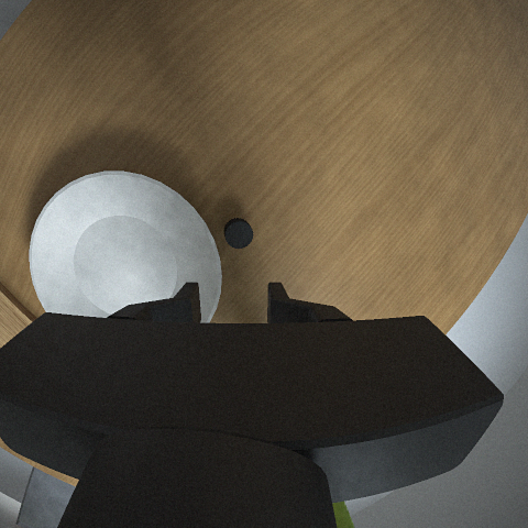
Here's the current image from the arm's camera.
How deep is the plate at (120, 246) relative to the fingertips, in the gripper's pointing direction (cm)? around 8.3cm
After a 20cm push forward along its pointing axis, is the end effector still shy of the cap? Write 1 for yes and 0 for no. 0
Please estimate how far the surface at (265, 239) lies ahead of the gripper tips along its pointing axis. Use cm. around 10.9cm
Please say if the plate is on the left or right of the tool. left
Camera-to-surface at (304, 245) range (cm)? around 25.3cm
